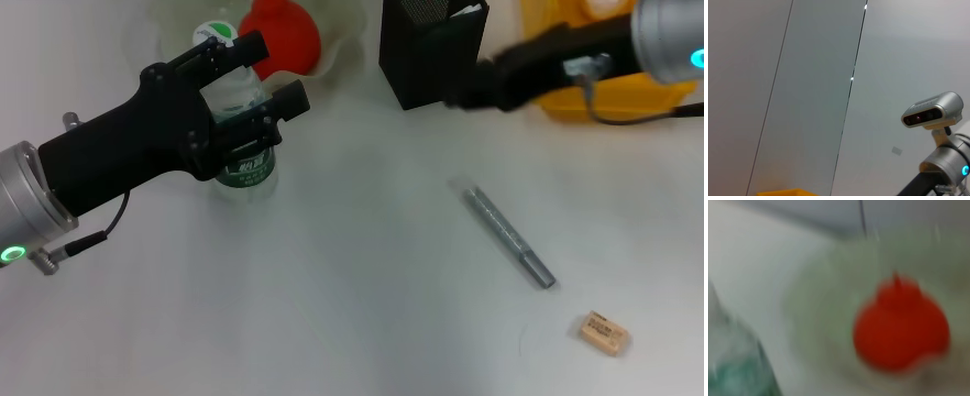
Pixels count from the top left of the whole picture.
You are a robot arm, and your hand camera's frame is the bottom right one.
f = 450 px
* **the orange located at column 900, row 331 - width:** 3.2 in
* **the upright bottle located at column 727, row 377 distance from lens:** 12.0 in
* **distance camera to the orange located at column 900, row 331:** 15.2 in
